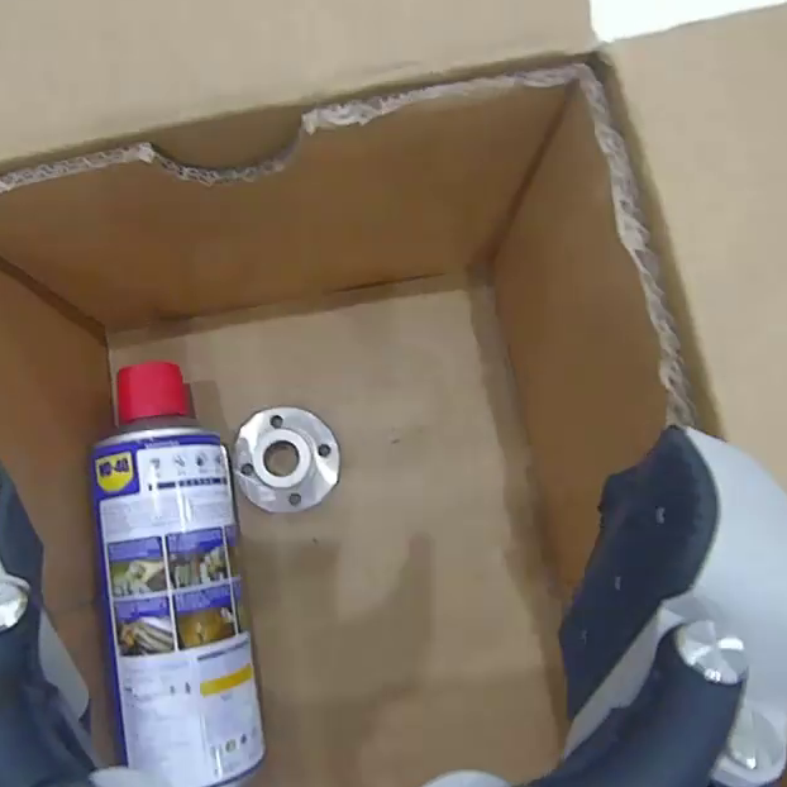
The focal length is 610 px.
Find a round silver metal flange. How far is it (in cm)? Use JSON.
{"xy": [287, 459], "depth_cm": 32.2}
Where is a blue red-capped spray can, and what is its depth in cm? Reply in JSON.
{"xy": [175, 588], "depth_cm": 25.8}
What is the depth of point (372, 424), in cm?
31.9
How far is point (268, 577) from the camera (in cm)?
31.6
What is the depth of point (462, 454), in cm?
31.3
